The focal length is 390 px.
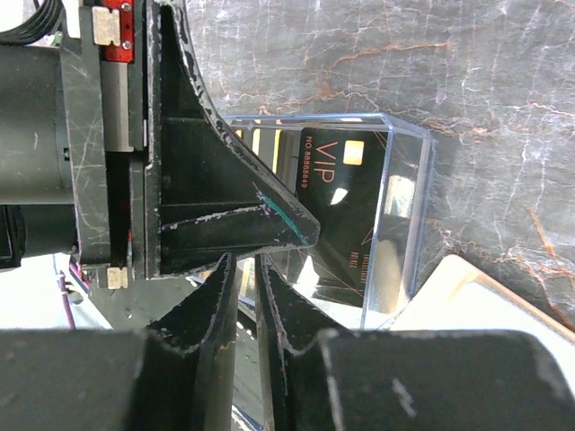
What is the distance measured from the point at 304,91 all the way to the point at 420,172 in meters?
0.086

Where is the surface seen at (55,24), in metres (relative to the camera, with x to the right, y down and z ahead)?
(-0.075, -0.062, 0.117)

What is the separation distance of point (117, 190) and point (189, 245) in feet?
0.127

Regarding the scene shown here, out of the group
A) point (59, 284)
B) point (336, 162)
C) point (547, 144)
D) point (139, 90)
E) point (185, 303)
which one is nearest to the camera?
point (185, 303)

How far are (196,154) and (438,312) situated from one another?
5.64 inches

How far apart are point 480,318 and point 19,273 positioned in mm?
604

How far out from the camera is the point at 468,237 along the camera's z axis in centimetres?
19.2

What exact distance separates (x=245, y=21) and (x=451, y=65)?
139 millimetres

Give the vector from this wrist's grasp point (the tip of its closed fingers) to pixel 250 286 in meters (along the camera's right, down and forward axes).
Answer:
(-0.011, 0.033, 0.127)

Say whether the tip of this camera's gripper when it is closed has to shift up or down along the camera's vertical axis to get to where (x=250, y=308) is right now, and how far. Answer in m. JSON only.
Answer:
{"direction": "down", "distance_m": 0.050}

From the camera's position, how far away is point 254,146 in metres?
0.254

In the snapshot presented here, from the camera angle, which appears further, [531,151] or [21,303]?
[21,303]

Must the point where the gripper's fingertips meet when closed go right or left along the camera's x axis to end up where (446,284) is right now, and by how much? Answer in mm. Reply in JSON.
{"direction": "right", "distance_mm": 93}

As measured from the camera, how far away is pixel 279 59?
24.6cm

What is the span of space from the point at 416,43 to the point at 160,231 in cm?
15.5

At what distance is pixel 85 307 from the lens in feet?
1.377

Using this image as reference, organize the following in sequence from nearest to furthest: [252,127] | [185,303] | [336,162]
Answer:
[185,303]
[336,162]
[252,127]

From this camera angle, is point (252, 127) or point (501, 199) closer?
point (501, 199)

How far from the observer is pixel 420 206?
0.666ft

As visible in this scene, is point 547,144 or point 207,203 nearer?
point 207,203

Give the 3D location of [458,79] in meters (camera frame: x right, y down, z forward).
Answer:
(0.079, -0.064, 0.189)

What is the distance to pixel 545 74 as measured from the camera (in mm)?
170

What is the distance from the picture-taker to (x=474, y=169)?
0.618 feet

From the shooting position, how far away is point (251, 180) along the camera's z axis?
156 millimetres

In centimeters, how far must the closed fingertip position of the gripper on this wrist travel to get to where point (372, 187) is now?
7.3

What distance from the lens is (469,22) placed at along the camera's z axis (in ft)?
0.605

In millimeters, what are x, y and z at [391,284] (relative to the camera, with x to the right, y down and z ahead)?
(52, 35, 202)
